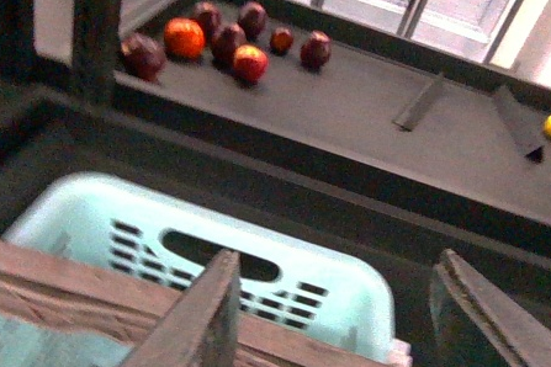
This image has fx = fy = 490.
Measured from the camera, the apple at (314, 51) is 122.5 cm away.
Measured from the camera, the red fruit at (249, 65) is 106.4 cm away.
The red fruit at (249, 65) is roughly 7.2 cm across.
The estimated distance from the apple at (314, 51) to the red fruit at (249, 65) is 22.9 cm.
